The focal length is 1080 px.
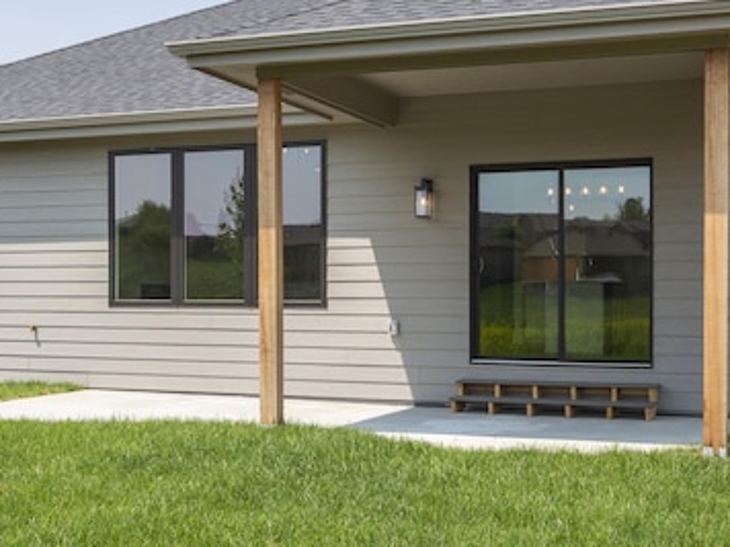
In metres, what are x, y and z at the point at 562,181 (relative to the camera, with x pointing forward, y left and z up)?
(8.72, -1.57, 0.74)

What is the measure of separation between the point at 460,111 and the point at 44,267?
14.3ft

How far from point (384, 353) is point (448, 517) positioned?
433cm

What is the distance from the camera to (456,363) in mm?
9039

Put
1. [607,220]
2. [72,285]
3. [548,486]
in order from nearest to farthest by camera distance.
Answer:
[548,486] < [607,220] < [72,285]

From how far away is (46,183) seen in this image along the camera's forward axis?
1036cm

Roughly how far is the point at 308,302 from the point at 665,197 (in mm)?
3085

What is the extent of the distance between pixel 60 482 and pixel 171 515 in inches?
37.9

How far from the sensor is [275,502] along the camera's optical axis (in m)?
5.21

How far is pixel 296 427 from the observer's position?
292 inches

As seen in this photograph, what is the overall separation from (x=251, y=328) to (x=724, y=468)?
4.71 m

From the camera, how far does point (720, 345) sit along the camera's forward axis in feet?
20.9

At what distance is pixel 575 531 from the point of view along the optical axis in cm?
474

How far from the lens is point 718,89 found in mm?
6351

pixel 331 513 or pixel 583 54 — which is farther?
pixel 583 54

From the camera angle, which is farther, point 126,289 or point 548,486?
point 126,289

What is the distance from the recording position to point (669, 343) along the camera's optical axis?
8.50 meters

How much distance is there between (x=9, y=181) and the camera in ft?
34.5

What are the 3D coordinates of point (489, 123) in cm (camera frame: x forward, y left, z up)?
(887, -101, 122)

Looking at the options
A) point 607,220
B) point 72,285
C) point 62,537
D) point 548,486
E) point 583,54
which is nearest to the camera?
point 62,537

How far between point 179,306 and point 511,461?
15.0 ft

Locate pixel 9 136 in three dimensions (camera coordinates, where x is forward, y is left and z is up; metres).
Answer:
(10.13, 3.40, 1.31)

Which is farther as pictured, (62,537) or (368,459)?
(368,459)
